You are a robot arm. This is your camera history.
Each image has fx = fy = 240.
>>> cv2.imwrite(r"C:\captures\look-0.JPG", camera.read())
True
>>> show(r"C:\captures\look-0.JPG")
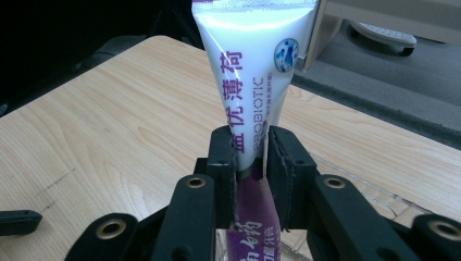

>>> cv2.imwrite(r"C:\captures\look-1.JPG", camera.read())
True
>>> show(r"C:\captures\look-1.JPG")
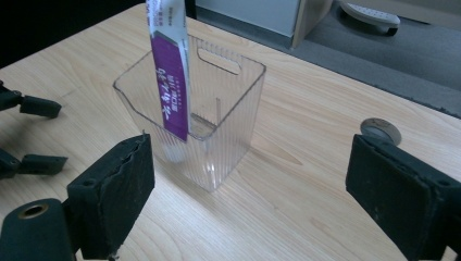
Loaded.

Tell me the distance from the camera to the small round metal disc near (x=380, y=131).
approximately 30.9 centimeters

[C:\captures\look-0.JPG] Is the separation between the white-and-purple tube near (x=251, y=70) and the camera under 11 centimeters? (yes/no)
yes

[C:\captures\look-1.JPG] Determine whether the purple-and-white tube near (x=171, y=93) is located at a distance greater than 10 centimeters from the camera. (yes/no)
yes

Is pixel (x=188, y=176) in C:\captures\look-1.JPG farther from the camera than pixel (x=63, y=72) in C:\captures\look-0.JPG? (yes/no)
no

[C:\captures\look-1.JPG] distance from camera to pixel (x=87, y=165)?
approximately 27.9 centimeters

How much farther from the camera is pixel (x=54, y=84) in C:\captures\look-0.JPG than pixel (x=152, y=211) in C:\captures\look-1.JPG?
103.1 centimeters

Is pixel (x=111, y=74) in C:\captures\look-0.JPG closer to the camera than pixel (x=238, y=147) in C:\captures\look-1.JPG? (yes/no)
no

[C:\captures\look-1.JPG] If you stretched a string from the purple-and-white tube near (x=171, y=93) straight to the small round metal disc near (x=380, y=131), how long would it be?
approximately 27.1 centimeters

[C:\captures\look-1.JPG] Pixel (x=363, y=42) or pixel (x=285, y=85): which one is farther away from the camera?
pixel (x=363, y=42)

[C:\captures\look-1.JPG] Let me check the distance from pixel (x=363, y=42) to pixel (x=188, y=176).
approximately 162.1 centimeters

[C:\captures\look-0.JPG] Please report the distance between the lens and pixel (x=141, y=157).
approximately 25.9 centimeters

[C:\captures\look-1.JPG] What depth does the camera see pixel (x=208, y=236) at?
approximately 23.0 centimeters

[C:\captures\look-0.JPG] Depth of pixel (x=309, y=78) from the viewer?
approximately 131.6 centimeters

